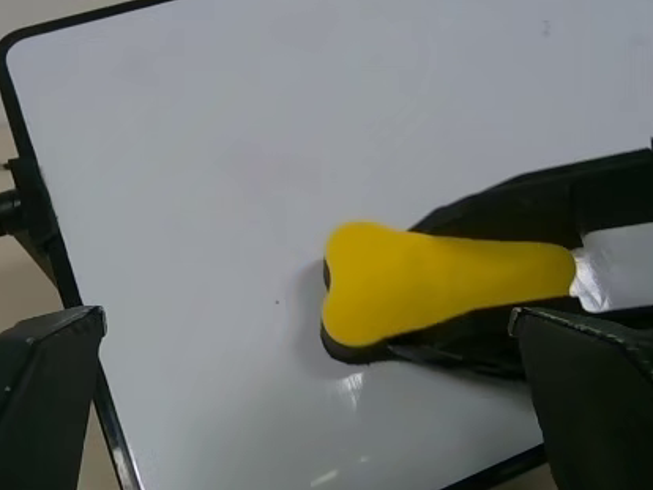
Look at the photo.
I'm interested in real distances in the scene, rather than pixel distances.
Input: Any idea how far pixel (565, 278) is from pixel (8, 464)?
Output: Approximately 14.4 centimetres
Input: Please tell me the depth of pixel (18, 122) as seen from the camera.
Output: Approximately 22.3 centimetres
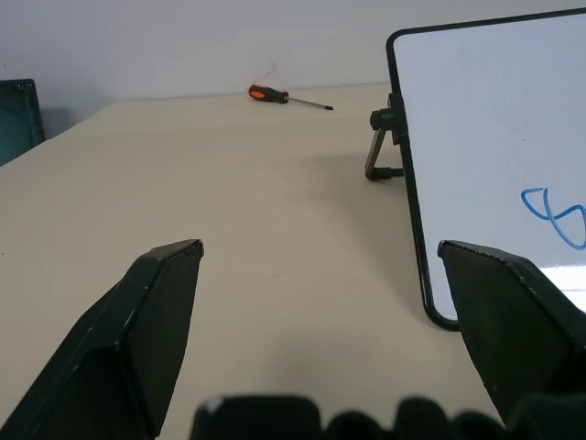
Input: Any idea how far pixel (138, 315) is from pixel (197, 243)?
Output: Approximately 3.8 centimetres
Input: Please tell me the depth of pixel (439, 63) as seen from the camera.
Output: Approximately 26.9 centimetres
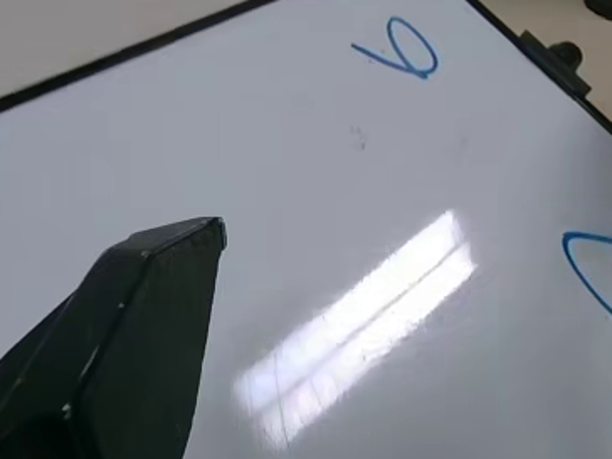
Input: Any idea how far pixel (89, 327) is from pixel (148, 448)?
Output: Approximately 1.7 centimetres
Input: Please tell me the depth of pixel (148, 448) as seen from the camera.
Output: Approximately 7.7 centimetres
